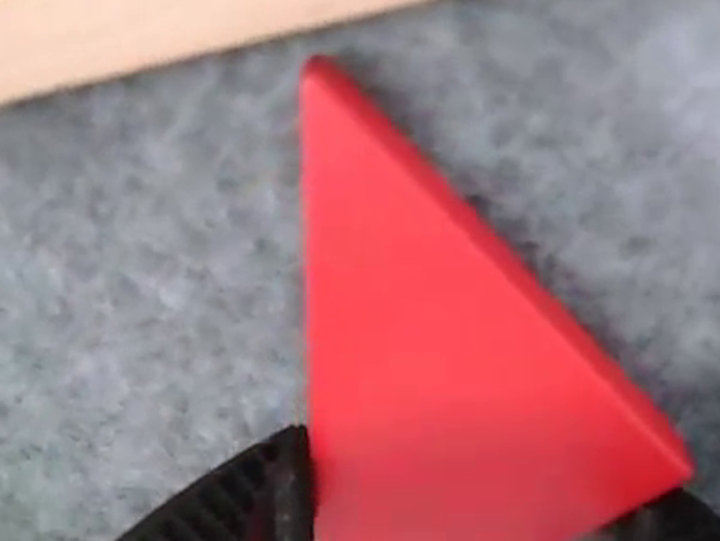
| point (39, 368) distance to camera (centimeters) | 12.4 |
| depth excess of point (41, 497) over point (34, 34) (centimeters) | 4.6 |
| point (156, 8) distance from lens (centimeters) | 8.6 |
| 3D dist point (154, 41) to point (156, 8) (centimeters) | 0.3 |
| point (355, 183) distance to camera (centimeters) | 8.9 |
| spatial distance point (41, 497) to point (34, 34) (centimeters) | 7.9 |
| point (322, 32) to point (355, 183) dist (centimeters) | 1.8 |
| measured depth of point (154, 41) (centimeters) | 8.7 |
